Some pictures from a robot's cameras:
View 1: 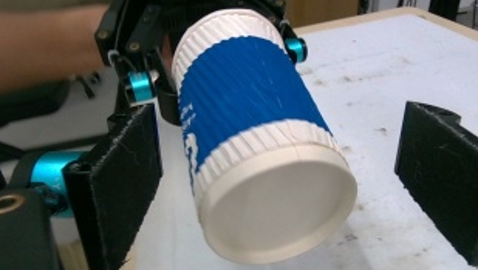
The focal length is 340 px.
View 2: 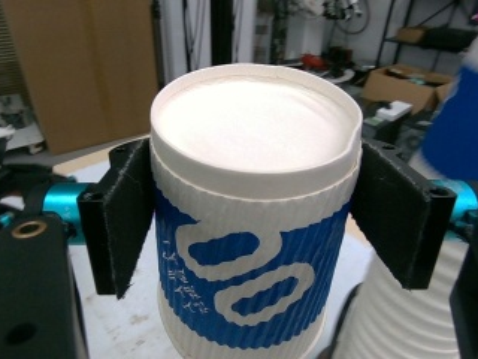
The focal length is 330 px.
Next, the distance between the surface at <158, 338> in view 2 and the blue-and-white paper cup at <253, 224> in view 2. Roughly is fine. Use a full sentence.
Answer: A string stretched from the surface at <158, 338> in view 2 to the blue-and-white paper cup at <253, 224> in view 2 would measure 357 mm.
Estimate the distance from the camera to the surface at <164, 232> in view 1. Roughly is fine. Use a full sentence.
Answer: The depth of the surface at <164, 232> in view 1 is 279 mm.
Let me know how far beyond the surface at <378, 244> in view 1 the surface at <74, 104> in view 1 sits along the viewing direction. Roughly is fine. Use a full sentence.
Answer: The camera's distance to the surface at <74, 104> in view 1 is greater than its distance to the surface at <378, 244> in view 1 by 1617 mm.
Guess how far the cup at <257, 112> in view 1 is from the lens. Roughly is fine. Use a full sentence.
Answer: The cup at <257, 112> in view 1 appears at a camera distance of 113 mm.
